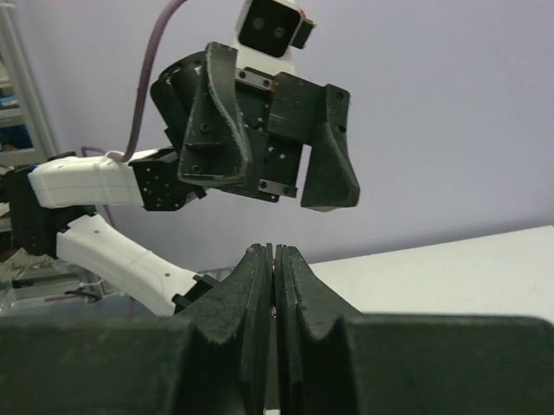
distance the spot at pixel (327,137) and the spot at pixel (79,124)
(A) 166 centimetres (B) 33 centimetres (C) 96 centimetres (D) 56 centimetres
-> D
For the log: distance between the spot at pixel (417,258) and the spot at pixel (425,223)?
(A) 9 centimetres (B) 6 centimetres (C) 21 centimetres (D) 13 centimetres
-> A
camera to the spot at pixel (387,285) distance pls
(A) 201 centimetres (B) 118 centimetres (C) 70 centimetres
-> C
Say the depth of the spot at pixel (327,137).
(A) 11 centimetres (B) 18 centimetres (C) 27 centimetres
-> C
What's the distance to the spot at pixel (417,258) from the camera position?
(A) 235 centimetres (B) 45 centimetres (C) 78 centimetres (D) 135 centimetres
-> C
Estimate the distance between the camera and the spot at pixel (425,223).
(A) 322 centimetres (B) 162 centimetres (C) 41 centimetres (D) 82 centimetres
-> D
